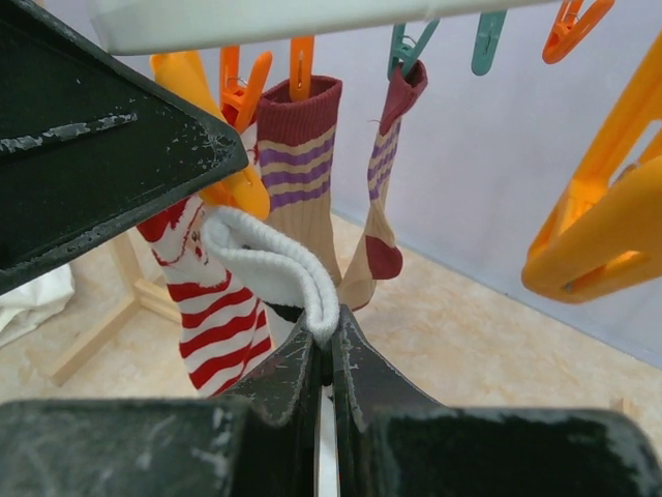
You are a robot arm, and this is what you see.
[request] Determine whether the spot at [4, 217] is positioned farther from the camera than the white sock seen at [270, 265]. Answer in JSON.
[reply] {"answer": false}
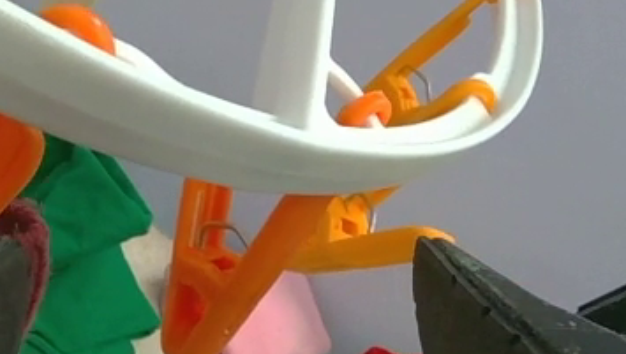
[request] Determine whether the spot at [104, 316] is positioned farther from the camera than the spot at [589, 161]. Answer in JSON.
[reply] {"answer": false}
